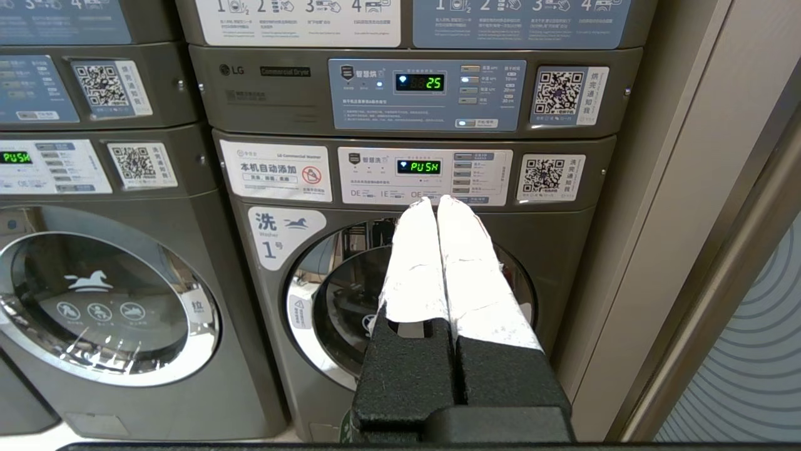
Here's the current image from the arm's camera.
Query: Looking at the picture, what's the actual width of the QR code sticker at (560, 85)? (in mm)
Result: 66 mm.
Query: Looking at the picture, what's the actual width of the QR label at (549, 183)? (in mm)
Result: 103 mm.
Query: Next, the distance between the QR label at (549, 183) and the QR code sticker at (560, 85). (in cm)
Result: 16.4 cm.
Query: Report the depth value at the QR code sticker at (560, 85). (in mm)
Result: 599 mm.
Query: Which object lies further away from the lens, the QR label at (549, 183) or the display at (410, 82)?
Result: The QR label.
